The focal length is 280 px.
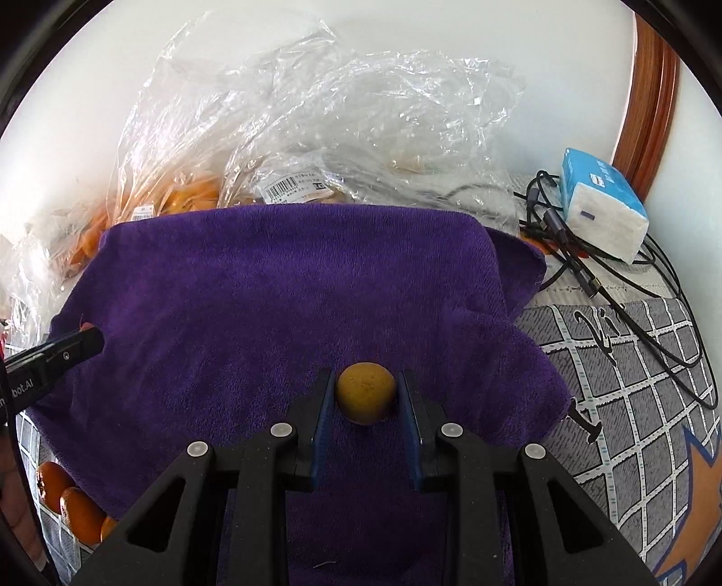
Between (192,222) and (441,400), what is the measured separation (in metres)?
0.21

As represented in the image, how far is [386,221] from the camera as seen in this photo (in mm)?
165

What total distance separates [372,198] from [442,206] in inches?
2.24

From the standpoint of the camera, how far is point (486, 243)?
14.4 cm

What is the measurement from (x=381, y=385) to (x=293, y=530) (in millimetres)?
79

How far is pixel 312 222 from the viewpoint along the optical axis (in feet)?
0.56

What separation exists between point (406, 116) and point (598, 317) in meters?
0.22

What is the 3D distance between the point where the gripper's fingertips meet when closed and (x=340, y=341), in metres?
0.03

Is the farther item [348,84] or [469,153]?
[469,153]

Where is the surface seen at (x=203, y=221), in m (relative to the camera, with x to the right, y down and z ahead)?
(-0.124, -0.065, 0.179)

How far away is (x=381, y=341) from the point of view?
146mm

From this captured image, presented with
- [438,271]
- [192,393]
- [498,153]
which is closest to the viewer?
[192,393]

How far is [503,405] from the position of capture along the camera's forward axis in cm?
9.2

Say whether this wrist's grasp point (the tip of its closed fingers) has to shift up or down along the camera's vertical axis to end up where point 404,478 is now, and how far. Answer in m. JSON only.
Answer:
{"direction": "down", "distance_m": 0.038}

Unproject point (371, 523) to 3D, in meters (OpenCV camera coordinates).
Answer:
(0.002, 0.092, 0.092)

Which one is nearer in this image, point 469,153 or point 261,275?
point 261,275

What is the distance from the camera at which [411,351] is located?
14.2 cm

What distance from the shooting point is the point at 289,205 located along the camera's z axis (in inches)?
6.73

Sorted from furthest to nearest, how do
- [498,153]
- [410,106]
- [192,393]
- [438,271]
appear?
1. [498,153]
2. [410,106]
3. [438,271]
4. [192,393]

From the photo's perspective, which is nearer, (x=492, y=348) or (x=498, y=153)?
(x=492, y=348)

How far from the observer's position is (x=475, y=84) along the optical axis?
0.14 meters

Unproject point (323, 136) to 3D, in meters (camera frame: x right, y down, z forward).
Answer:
(-0.037, -0.148, 0.206)

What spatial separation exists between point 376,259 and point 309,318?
5.6 cm

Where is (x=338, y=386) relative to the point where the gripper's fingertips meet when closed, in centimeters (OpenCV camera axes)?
(-1.3, -0.3, -1.4)

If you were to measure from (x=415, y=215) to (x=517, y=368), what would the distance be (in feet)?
0.35

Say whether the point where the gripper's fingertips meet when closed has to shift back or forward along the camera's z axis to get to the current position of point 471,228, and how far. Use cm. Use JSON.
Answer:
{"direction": "forward", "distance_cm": 2.3}

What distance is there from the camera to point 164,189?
21.3cm
